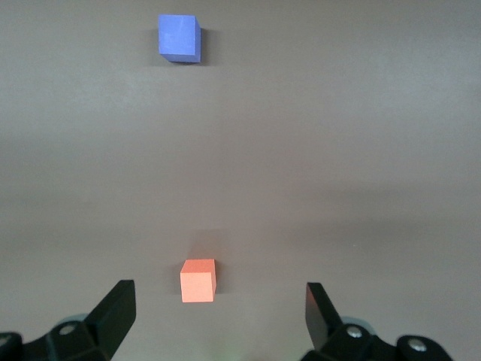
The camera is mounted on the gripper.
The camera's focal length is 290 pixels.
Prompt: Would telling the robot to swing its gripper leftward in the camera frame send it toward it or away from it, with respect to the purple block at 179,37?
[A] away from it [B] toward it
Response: B

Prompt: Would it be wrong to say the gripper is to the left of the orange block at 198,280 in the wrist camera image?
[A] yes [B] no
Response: A

